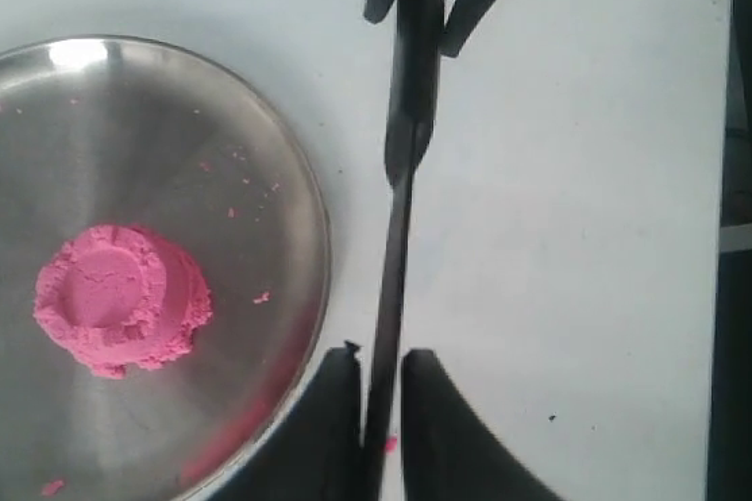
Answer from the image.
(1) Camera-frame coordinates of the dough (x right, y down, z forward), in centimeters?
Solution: (-12.4, 3.7, 32.2)
